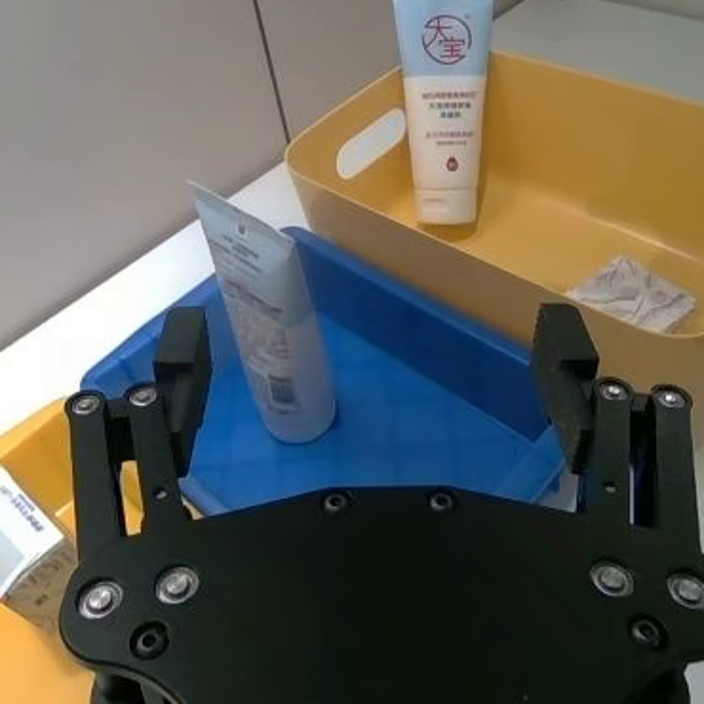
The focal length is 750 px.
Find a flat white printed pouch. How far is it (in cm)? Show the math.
Position in the image: (630, 293)
Endpoints: (593, 276), (687, 316)
Apparent size = sqrt((687 - 593)^2 + (316 - 276)^2) = 102 px
Physical size ≈ 6.6 cm
Distance from the camera = focal length * physical size / apparent size = 750 * 6.6 / 102 = 48.5 cm
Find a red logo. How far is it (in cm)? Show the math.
Position in the image: (448, 40)
Endpoints: (447, 14), (447, 63)
Apparent size = 63 - 14 = 49 px
Physical size ≈ 3.2 cm
Distance from the camera = focal length * physical size / apparent size = 750 * 3.2 / 49 = 49.0 cm
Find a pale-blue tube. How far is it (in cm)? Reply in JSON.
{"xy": [261, 333], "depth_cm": 40.1}
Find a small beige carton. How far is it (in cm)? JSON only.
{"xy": [14, 535], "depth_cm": 29.3}
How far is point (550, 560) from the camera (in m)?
0.110
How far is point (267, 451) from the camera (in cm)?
46.9
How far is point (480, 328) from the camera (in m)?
0.436
